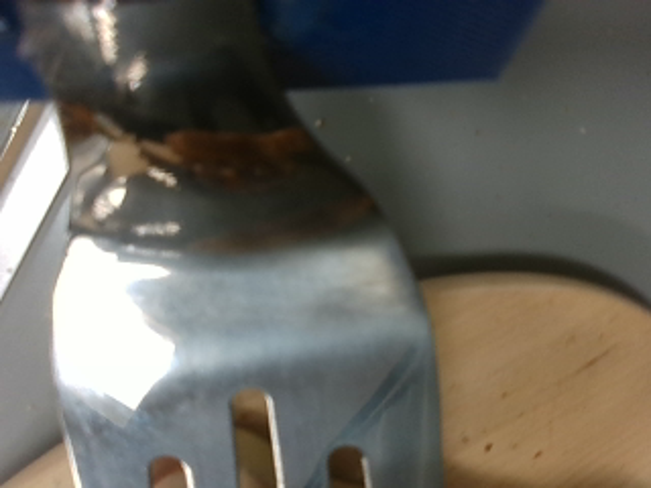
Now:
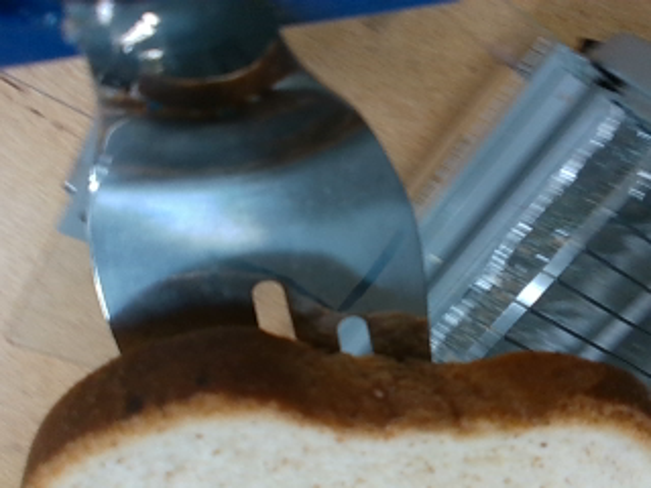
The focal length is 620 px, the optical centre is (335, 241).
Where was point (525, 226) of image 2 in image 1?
out of view
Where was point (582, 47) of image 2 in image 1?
out of view
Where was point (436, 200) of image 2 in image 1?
out of view
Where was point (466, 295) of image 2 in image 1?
out of view
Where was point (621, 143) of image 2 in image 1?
out of view
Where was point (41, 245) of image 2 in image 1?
out of view
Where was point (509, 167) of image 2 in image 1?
out of view
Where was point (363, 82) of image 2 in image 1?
out of view
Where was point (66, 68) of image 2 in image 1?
out of view
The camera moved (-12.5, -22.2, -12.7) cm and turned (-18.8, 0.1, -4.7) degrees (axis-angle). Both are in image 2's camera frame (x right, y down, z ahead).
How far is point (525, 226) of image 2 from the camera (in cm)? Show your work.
In image 1: out of view, so can't triangulate
Depth ≈ 30.8 cm
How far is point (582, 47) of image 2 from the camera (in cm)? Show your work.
In image 1: out of view, so can't triangulate
Depth ≈ 35.5 cm
